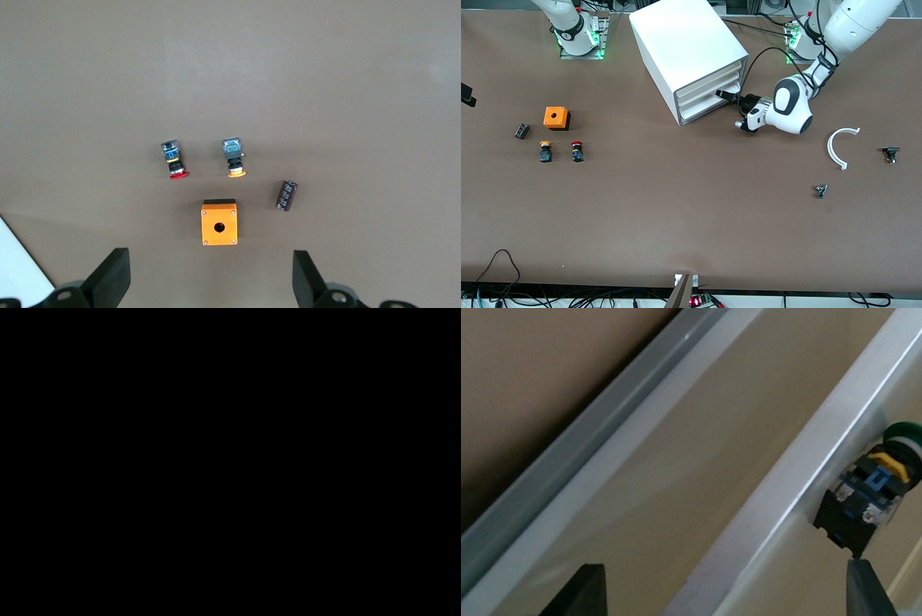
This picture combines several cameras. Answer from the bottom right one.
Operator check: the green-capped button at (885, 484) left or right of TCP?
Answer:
Right
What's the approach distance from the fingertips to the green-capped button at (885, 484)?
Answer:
About 4.0 cm
